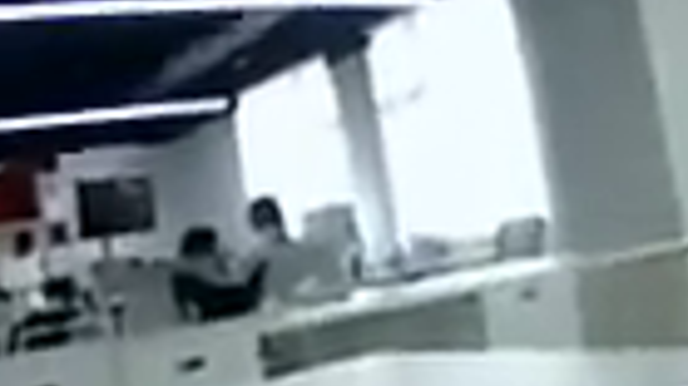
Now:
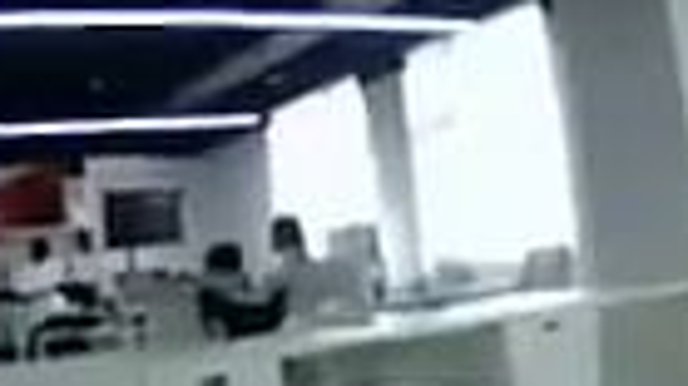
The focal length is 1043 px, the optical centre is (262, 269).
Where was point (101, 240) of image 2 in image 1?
[75, 231]
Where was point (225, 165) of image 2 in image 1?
[194, 151]
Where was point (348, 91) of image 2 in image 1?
[316, 71]
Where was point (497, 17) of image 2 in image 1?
out of view
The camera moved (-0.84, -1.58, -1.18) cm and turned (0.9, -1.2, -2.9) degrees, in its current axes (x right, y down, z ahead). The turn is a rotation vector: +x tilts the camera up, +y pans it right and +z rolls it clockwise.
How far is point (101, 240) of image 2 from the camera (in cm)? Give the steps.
In image 1: (75, 231)
Lens distortion: small
With the camera's turn undone = (75, 231) rotated by (-0.9, 1.2, 2.9) degrees = (99, 239)
Parallax in x = 99 - 101 = -2 px, too small to triangulate
Depth: about 600.1 cm
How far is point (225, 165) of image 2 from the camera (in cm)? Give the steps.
In image 1: (194, 151)
Lens distortion: small
With the camera's turn undone = (194, 151) rotated by (-0.9, 1.2, 2.9) degrees = (222, 165)
Parallax in x = 222 - 225 = -3 px, too small to triangulate
Depth: about 657.1 cm
